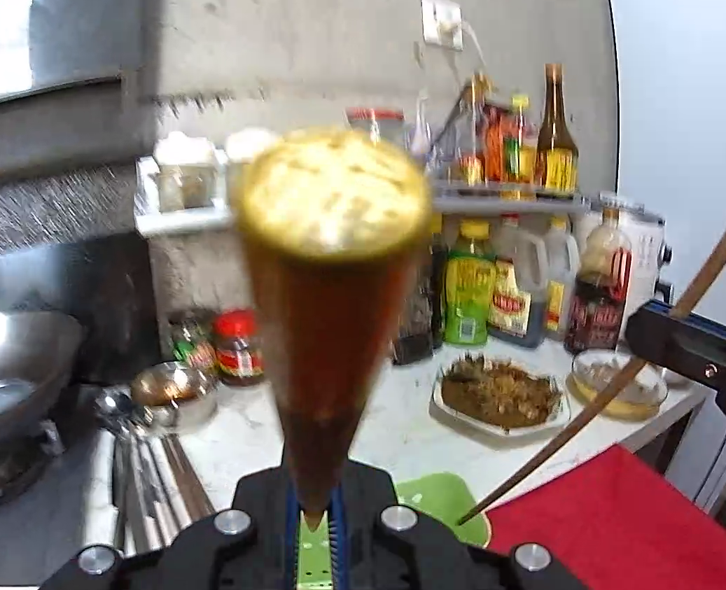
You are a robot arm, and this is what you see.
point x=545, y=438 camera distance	54.7 cm.
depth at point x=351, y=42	63.5 cm.
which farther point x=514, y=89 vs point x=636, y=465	Point x=514, y=89.
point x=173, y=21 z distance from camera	51.1 cm.
